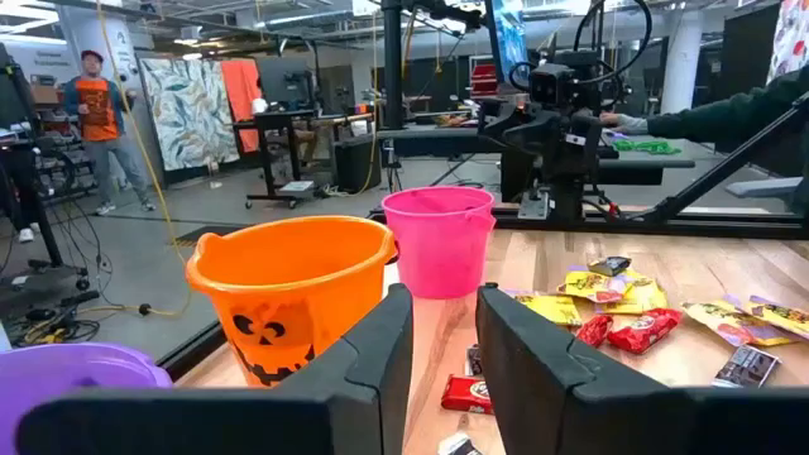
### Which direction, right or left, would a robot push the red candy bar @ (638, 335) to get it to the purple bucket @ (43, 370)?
Left

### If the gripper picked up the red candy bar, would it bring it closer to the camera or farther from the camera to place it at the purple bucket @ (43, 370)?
Closer

